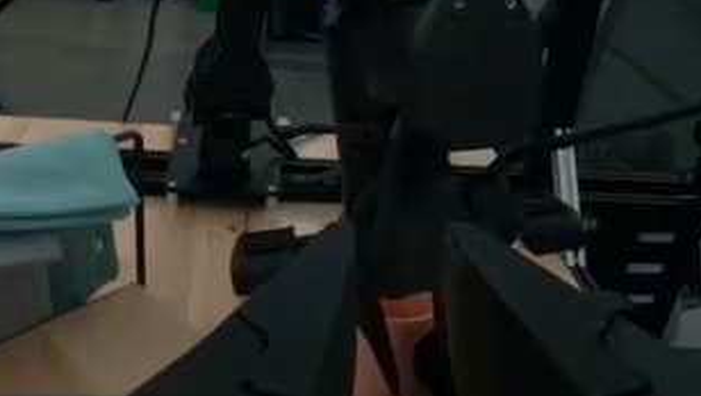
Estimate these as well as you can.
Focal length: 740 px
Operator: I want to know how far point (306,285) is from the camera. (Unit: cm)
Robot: Approx. 8 cm
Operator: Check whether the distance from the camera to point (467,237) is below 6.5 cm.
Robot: No
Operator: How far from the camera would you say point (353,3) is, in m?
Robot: Approx. 0.34 m
